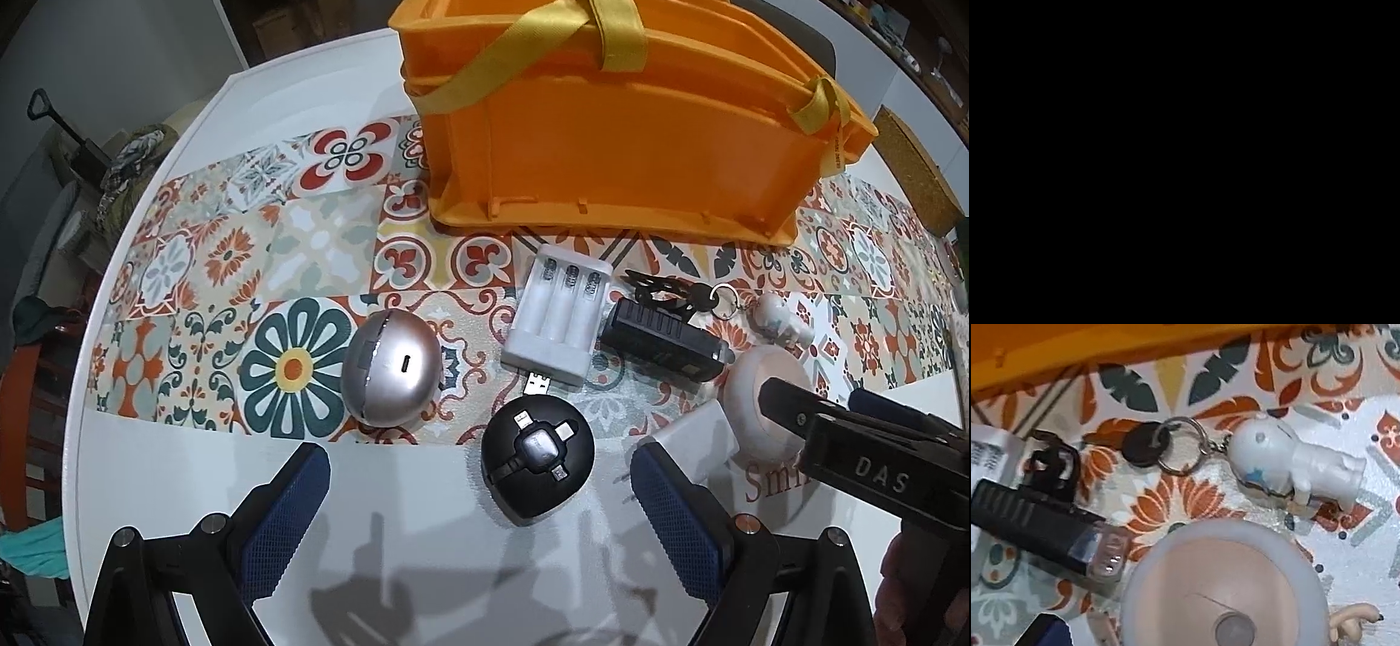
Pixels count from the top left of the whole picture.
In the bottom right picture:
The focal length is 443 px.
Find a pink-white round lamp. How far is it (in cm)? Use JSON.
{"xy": [1225, 623], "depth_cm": 13.1}
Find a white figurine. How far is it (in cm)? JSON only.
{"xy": [1296, 469], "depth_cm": 15.4}
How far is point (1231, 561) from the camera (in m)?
0.139
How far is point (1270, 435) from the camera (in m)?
0.155
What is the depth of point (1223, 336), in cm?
20.3
